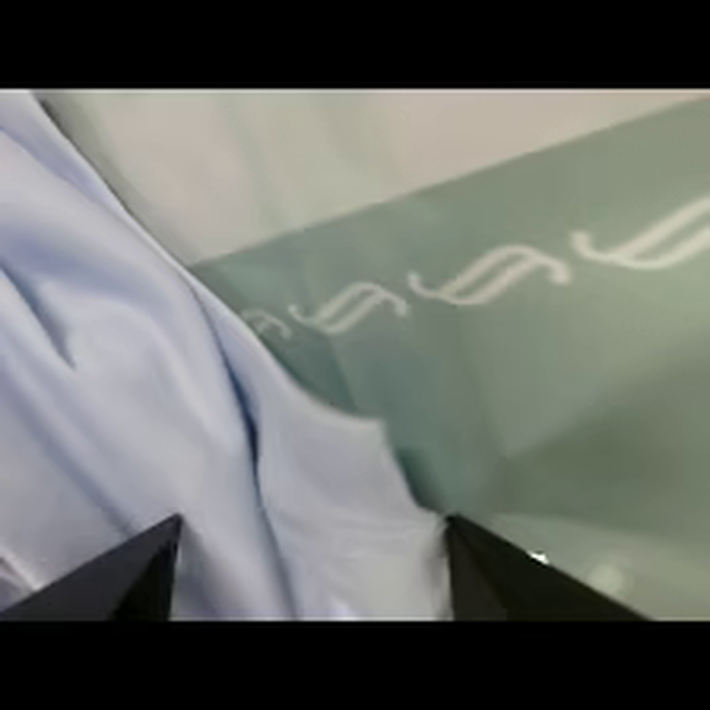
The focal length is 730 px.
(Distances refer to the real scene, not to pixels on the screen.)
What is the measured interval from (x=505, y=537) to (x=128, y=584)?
0.08 metres

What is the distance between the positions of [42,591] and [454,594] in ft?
0.32

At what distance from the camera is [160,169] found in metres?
0.18

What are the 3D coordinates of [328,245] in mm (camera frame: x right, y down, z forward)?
(4, -33, 157)

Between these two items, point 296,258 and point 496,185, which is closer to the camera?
point 496,185

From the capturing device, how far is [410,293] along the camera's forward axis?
15.0 centimetres

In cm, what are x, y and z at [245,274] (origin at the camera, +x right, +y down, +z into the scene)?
(-1.5, -3.0, 17.6)

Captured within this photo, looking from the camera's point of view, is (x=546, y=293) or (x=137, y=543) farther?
(x=137, y=543)

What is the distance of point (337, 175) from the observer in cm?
14.9

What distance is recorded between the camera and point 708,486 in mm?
129

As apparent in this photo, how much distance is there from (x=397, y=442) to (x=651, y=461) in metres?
0.06

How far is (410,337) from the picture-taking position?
0.507 feet

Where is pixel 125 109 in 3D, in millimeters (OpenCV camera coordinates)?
(-44, -70, 177)

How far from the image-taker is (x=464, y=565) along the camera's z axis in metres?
0.17

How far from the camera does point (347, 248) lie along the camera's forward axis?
15.5 centimetres

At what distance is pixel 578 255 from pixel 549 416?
0.107 ft

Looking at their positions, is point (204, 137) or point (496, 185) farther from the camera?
point (204, 137)

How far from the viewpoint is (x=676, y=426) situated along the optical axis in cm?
12.8

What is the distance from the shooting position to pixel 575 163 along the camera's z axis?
0.395 feet

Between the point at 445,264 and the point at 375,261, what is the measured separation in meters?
0.02

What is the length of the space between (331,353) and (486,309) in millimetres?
42
